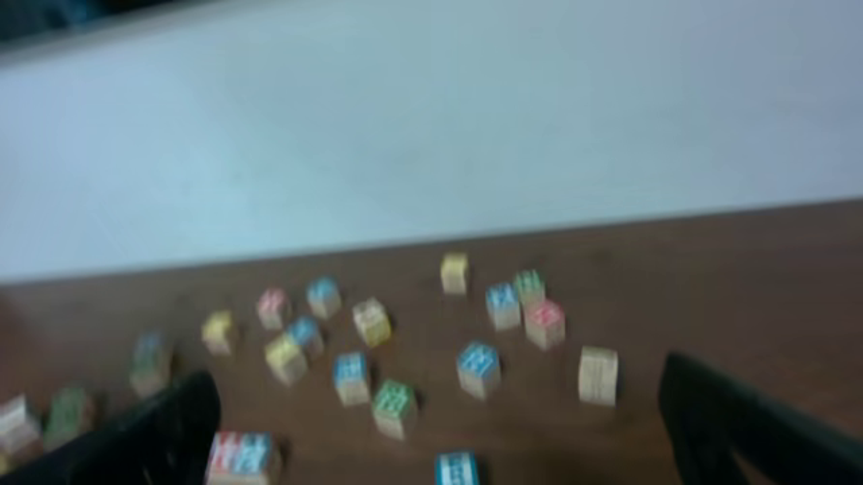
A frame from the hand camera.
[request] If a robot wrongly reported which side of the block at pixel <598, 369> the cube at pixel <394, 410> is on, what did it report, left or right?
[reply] right
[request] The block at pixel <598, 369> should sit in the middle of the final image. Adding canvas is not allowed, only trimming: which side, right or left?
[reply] left
